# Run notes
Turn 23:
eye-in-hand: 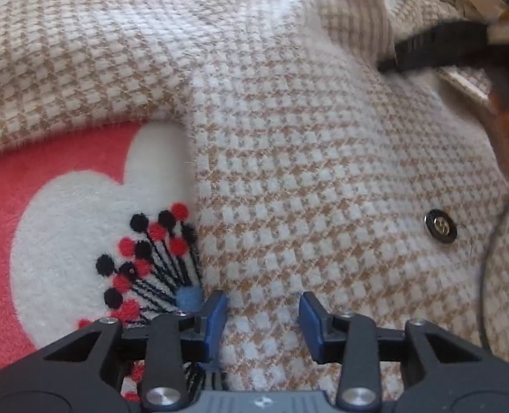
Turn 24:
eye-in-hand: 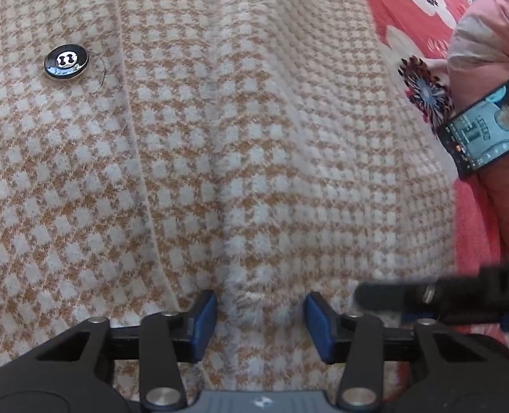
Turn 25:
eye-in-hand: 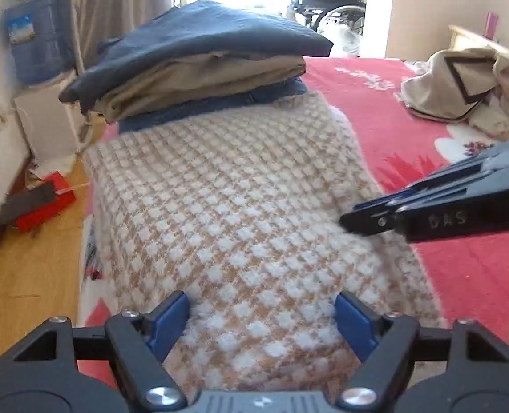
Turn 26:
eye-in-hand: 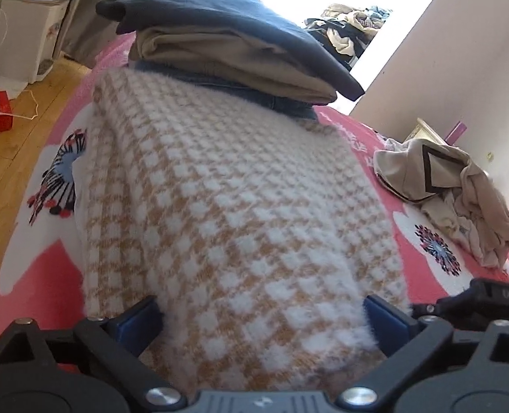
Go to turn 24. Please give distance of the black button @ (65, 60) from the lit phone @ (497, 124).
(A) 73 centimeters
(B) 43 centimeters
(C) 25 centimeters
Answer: B
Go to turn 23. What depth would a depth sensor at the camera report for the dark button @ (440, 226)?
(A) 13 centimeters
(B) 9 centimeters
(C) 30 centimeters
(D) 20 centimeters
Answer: D
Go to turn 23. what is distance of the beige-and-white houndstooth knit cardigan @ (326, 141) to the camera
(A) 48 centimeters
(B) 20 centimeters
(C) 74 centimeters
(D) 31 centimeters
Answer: B
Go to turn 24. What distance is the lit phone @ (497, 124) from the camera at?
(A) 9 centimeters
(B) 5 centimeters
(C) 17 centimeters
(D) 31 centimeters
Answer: D
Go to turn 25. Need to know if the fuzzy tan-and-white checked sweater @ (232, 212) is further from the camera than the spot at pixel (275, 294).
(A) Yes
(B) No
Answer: A
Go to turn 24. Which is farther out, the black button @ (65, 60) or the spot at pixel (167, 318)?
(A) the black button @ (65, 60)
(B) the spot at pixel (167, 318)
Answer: A
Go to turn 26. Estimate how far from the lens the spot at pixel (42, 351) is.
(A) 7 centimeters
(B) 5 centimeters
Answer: A
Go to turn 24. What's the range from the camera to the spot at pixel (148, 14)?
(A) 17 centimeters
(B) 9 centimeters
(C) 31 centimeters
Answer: A
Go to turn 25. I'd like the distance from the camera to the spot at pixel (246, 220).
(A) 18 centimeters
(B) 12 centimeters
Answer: A
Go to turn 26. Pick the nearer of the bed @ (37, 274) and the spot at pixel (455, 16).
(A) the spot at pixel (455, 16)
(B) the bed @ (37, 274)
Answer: B
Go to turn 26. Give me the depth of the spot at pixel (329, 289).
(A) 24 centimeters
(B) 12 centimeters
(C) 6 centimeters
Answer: B
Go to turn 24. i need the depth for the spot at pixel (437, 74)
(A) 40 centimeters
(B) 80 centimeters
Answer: A
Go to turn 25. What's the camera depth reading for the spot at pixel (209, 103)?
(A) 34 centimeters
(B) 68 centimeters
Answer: A
